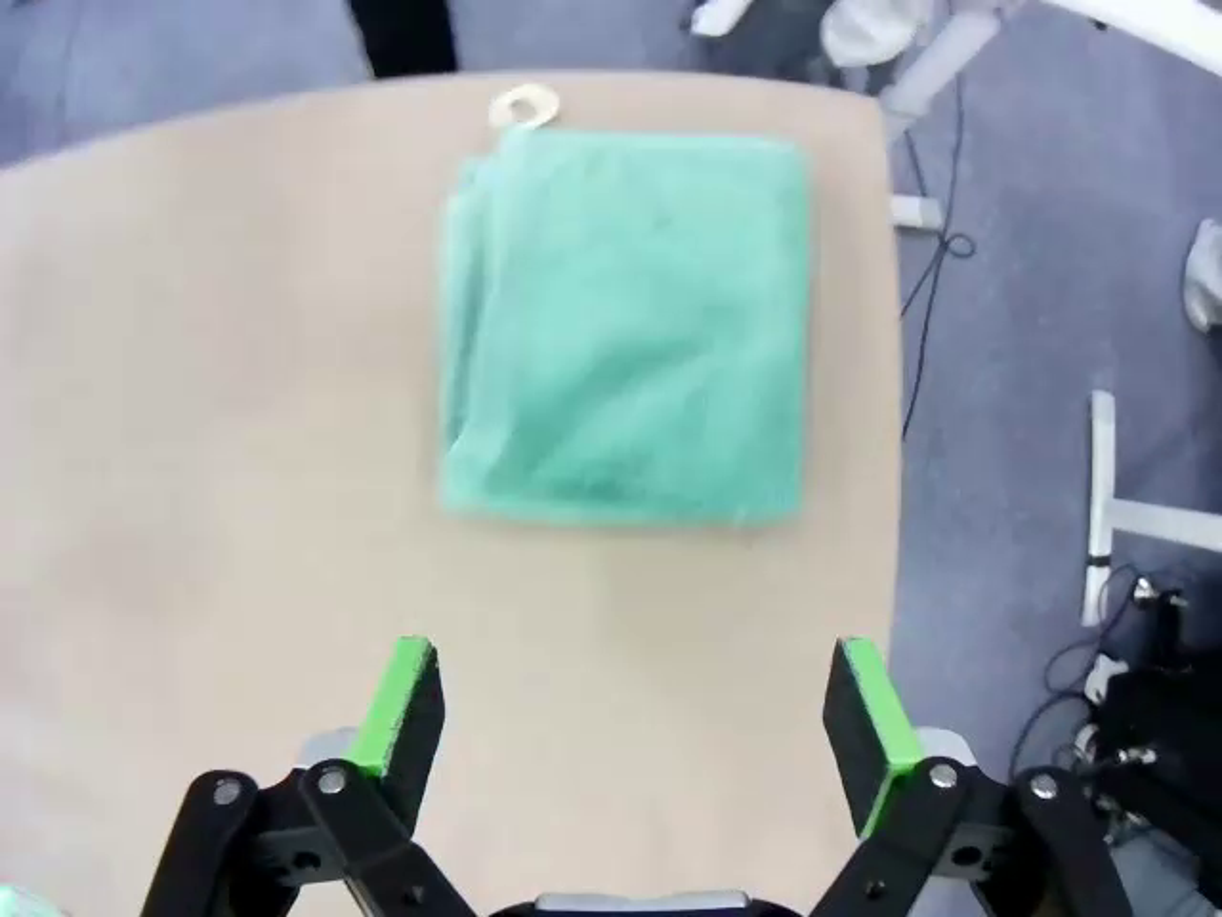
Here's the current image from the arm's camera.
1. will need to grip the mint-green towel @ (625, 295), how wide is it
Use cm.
17.0 centimetres
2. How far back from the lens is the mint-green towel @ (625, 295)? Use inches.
12.0 inches
